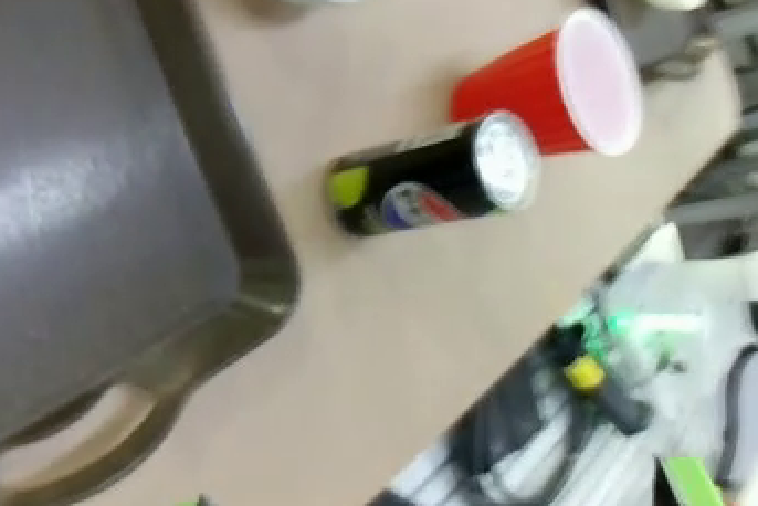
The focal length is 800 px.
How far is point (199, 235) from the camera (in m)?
0.420
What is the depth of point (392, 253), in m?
0.545
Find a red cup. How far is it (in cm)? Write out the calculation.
Position in the image: (569, 85)
Endpoints: (520, 47), (582, 151)
Size in the image = √((582 − 520)² + (151 − 47)²) = 121 px
Physical size ≈ 8.6 cm
Depth = focal length × physical size ÷ size in the image = 800 × 8.6 ÷ 121 = 56.9 cm
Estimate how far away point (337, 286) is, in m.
0.502
